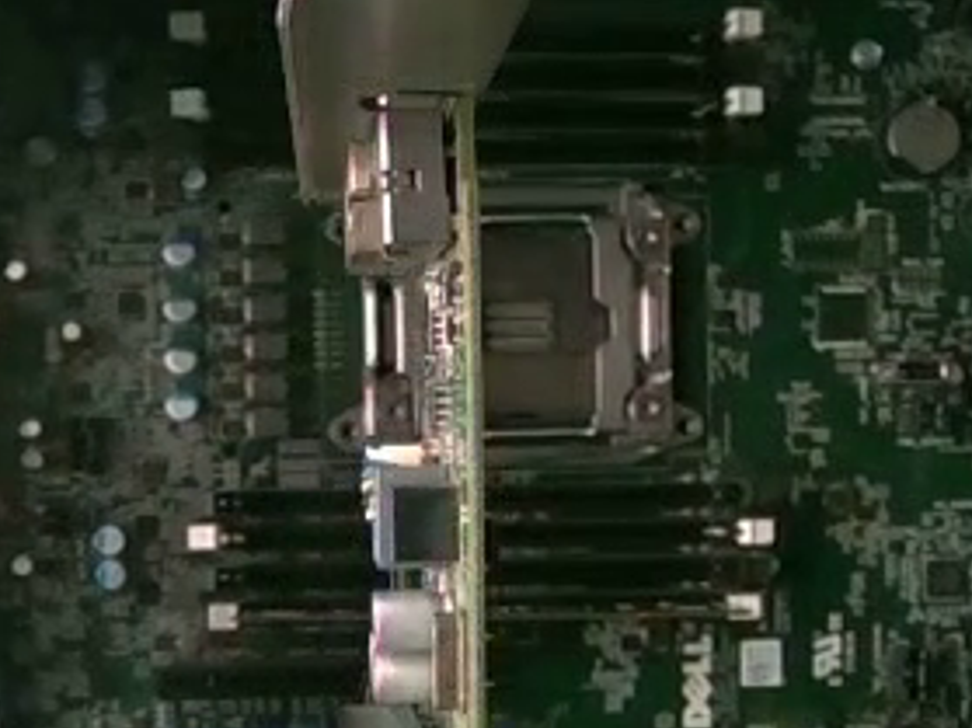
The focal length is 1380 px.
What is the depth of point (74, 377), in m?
0.376
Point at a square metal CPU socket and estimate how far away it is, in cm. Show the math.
Location: (576, 266)
Edge pixels: (588, 193), (588, 437)
Size in the image = 437 - 193 = 244 px
Physical size ≈ 6.7 cm
Depth = focal length · physical size / size in the image = 1380 · 6.7 / 244 = 37.9 cm
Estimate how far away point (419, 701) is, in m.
0.156
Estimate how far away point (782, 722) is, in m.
0.387
